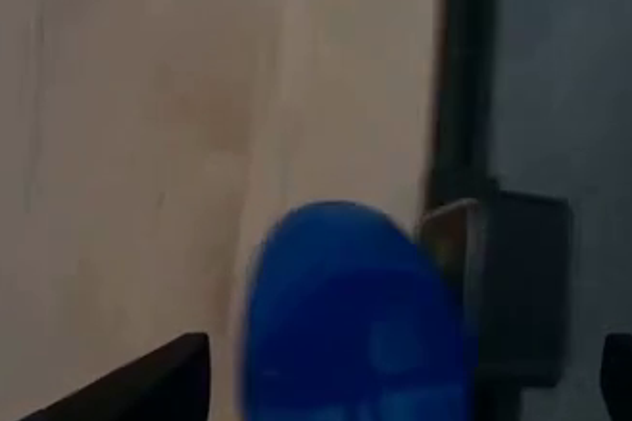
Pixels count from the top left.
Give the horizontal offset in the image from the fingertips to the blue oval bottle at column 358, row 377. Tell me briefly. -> 1.0 cm to the left.
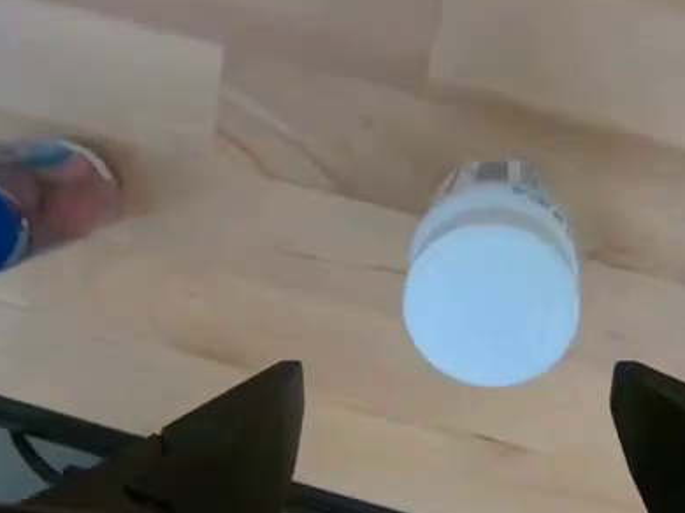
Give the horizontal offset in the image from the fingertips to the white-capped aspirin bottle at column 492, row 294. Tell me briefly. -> 1.0 cm to the right.
